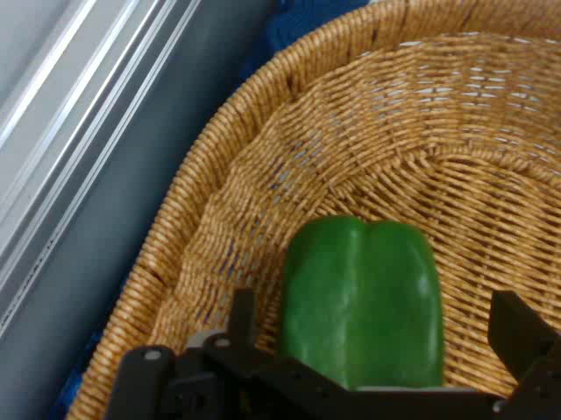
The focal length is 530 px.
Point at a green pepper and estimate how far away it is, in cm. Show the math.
Position in the image: (364, 302)
Edge pixels: (280, 303), (442, 303)
Apparent span = 442 - 280 = 162 px
Real span: about 6.1 cm
Distance = focal length * real span / apparent span = 530 * 6.1 / 162 = 20.0 cm
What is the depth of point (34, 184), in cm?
38.9
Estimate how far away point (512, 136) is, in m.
0.28
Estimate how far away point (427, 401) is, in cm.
10.2
